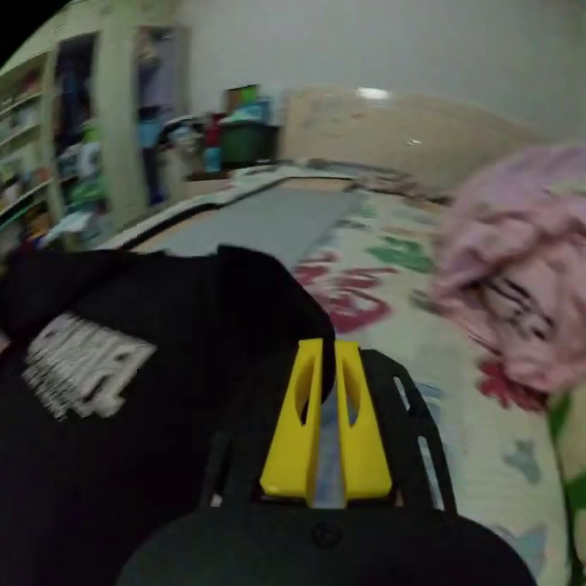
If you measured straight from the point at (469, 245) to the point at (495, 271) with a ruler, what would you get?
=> About 8.1 cm.
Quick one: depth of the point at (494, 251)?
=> About 39.4 cm.
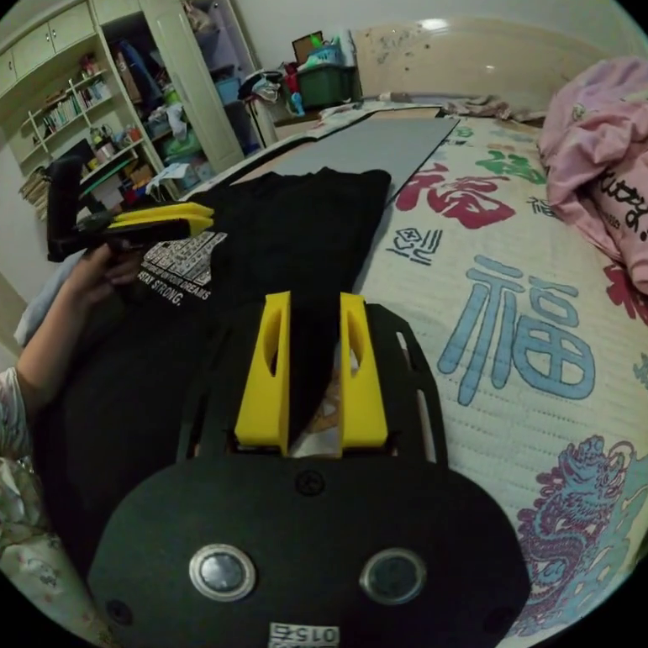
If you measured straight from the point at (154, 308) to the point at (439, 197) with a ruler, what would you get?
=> About 57.8 cm.
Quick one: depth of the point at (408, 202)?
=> About 39.6 cm.
